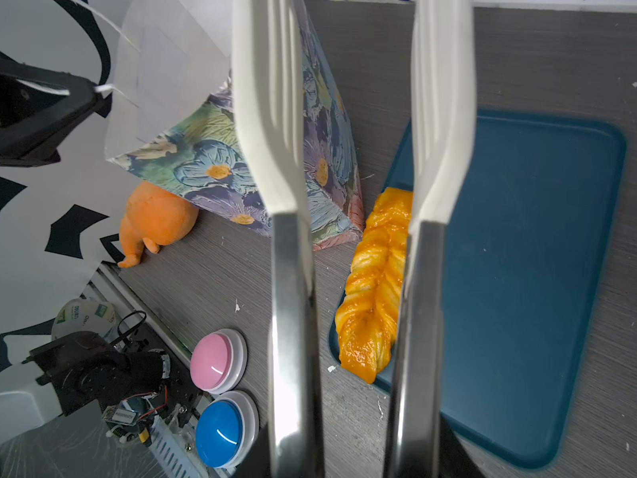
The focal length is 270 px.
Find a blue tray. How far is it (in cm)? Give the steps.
Pixel: (532, 220)
Edge pixels: (480, 446), (555, 117)
Span in pixels = √((555 - 480)² + (446 - 117)²) = 337 px
True span ≈ 38.0 cm
Depth = focal length × true span / span in pixels = 270 × 38.0 / 337 = 30.4 cm
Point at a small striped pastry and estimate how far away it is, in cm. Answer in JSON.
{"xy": [367, 312], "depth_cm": 33.2}
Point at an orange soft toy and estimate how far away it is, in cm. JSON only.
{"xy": [160, 216], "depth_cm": 45.3}
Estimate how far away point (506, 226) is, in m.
0.330
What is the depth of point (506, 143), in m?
0.360
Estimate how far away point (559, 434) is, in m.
0.258
